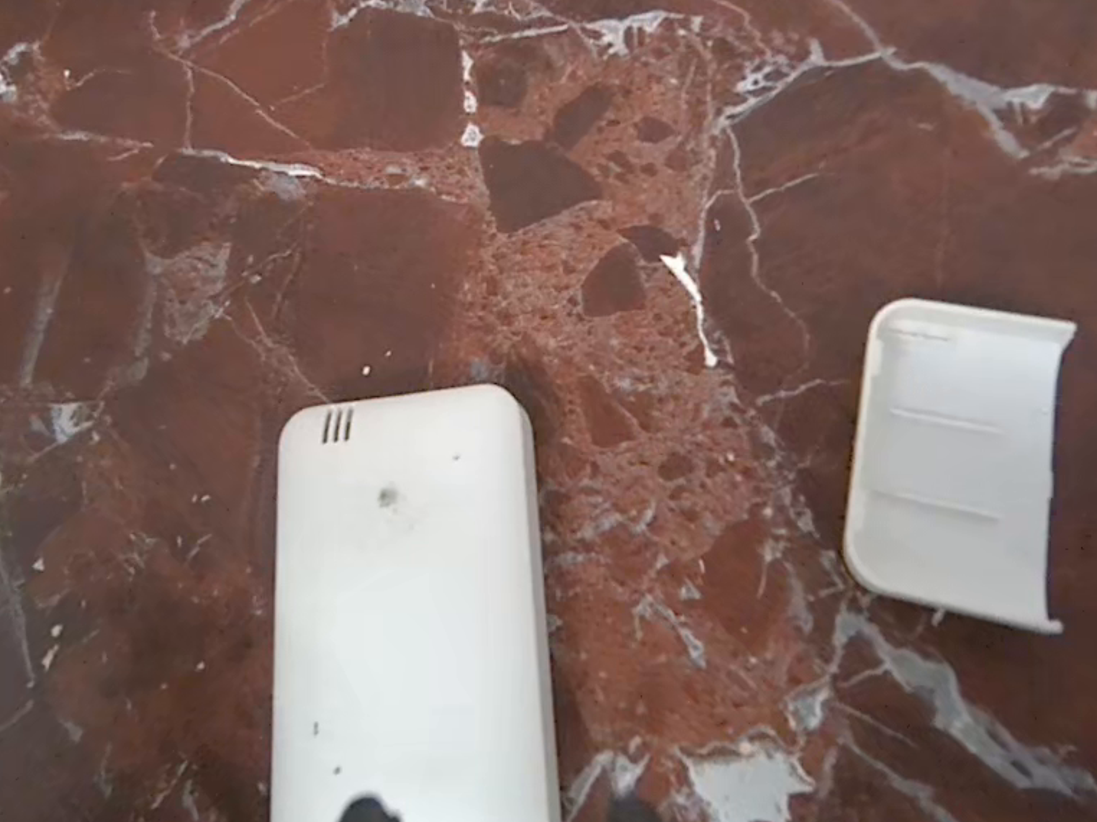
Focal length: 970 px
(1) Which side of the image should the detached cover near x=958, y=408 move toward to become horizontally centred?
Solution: left
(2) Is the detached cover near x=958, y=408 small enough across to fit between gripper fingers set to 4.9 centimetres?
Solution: yes
